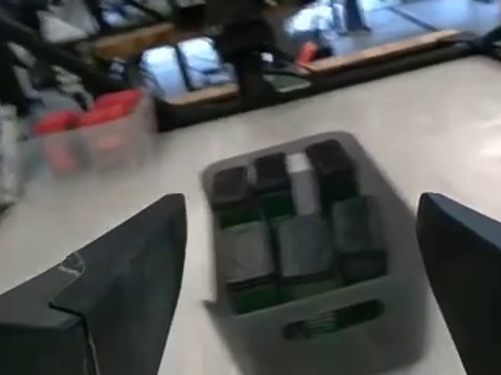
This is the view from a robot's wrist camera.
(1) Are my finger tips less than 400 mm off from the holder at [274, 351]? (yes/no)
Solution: Yes.
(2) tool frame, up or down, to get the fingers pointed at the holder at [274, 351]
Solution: Down.
